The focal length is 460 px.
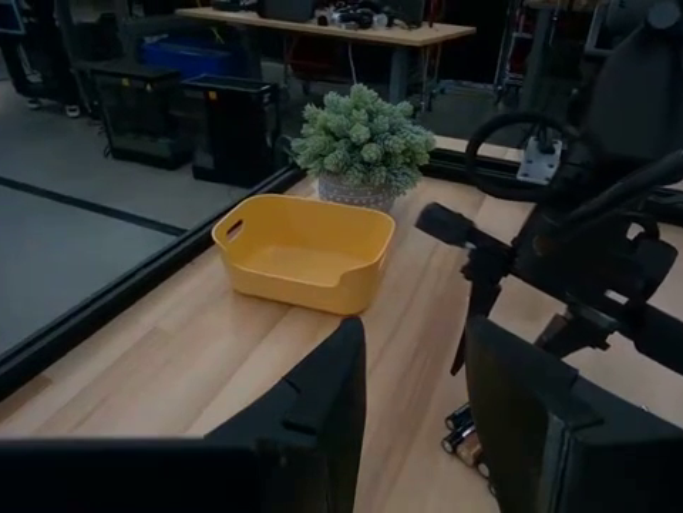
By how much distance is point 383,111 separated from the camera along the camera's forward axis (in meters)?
0.49

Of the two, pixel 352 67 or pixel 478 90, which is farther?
pixel 478 90

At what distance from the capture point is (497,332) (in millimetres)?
93

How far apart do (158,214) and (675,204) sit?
2.21m

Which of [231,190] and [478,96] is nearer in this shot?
[231,190]

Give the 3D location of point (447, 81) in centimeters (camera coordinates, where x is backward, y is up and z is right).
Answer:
(-382.0, 146.0, 89.0)

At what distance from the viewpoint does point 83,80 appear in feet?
10.88

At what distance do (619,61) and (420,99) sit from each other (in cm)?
335.6

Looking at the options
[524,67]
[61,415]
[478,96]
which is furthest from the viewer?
[478,96]

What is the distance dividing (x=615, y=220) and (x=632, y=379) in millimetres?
183

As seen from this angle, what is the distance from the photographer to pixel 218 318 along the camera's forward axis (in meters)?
0.41

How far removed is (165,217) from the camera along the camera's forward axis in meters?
2.30

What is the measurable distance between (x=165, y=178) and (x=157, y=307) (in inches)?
96.44

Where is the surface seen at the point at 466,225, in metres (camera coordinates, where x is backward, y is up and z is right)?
(-0.292, 0.020, 0.080)

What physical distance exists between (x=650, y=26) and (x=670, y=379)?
27.6cm

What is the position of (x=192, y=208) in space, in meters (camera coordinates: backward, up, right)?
(-2.376, 0.241, -0.750)

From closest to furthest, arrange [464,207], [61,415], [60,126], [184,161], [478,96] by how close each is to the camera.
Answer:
1. [61,415]
2. [464,207]
3. [184,161]
4. [60,126]
5. [478,96]

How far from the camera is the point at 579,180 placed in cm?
23.9

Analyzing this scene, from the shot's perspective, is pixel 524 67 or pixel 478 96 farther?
pixel 478 96

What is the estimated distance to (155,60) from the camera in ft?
10.21

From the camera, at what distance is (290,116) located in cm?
311.4

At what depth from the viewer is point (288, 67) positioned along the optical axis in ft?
11.00

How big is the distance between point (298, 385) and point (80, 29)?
3993mm
